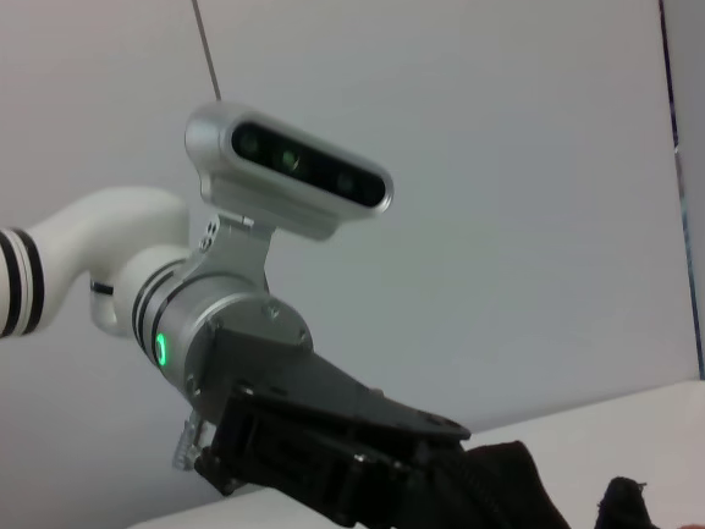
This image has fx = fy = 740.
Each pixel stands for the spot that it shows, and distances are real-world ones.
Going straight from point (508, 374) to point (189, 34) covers 45.0 cm.
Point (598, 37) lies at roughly 69.5 cm from the camera.
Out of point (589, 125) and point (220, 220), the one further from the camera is point (589, 125).
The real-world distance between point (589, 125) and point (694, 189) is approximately 11.8 cm.
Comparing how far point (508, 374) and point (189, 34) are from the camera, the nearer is point (189, 34).
